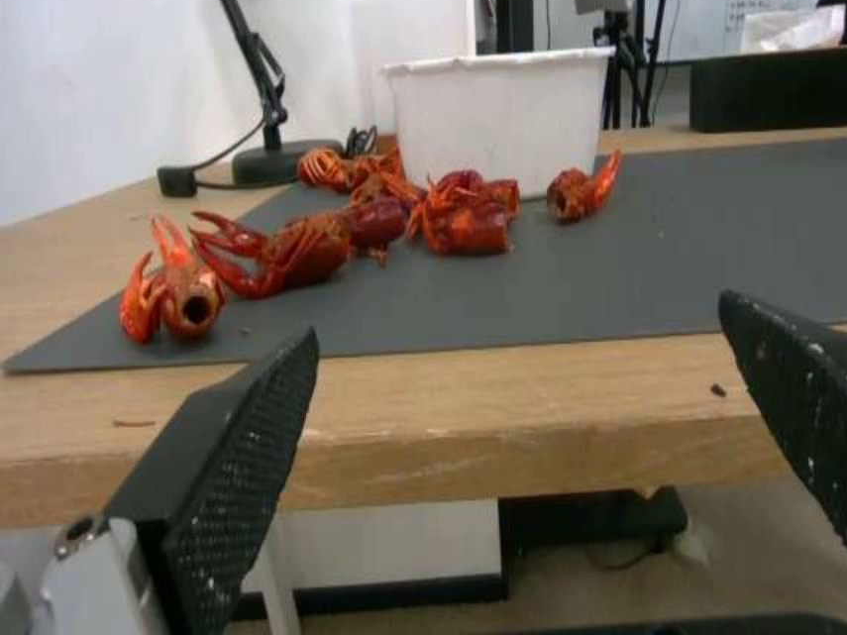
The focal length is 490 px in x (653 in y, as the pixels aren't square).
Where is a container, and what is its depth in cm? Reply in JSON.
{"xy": [516, 116], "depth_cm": 38.2}
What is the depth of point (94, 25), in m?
0.737
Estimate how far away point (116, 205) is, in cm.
55.0
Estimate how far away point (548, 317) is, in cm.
23.0
